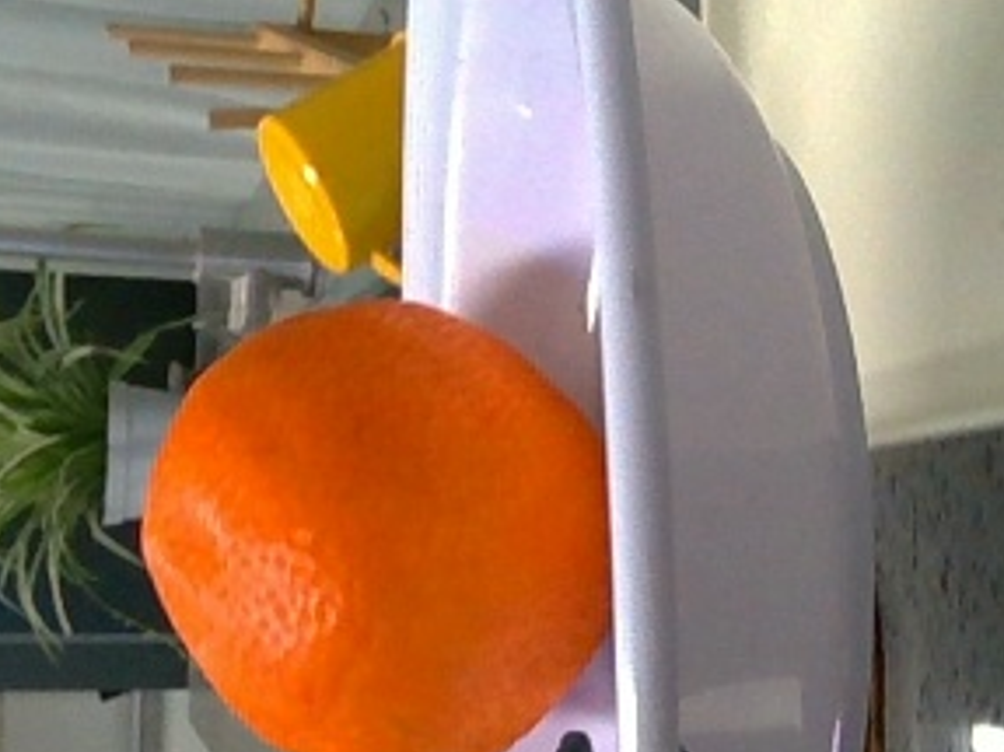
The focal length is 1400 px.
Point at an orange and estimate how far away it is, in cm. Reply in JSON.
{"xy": [376, 494], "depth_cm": 14.5}
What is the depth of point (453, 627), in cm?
14.4
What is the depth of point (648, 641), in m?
0.08
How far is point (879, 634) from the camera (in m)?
0.32
